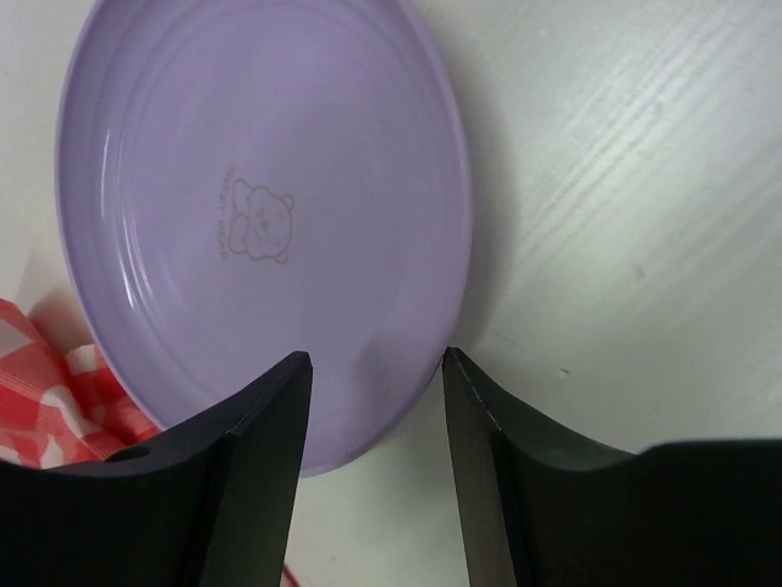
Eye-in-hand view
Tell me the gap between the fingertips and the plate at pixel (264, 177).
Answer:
roughly 9.0 cm
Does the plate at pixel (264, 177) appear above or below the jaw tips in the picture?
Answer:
above
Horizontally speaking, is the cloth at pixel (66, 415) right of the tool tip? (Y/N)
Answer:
N
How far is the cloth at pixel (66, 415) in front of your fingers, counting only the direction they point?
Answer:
roughly 1.9 cm
